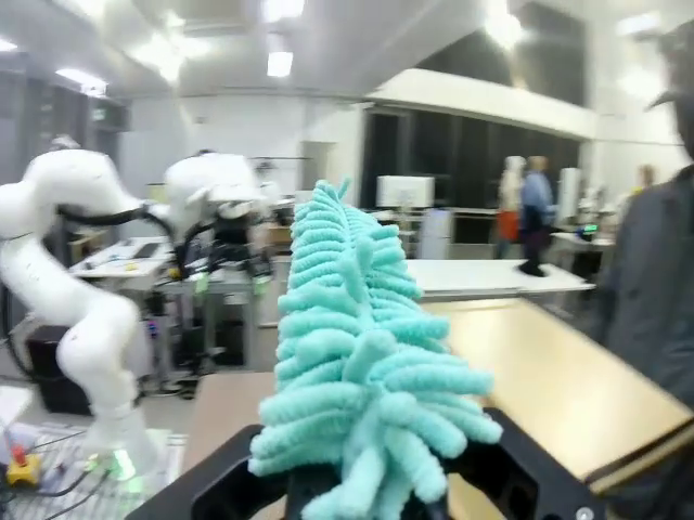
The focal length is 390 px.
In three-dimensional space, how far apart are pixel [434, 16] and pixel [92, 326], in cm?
roughly 298.3 centimeters
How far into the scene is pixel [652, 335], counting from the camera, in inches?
roughly 19.8 inches
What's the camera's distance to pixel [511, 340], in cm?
roughly 45.0 centimeters
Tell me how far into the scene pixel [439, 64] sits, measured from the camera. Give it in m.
roughly 5.774 meters
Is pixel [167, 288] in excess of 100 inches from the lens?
nope
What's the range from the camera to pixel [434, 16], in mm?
roughly 2490 millimeters
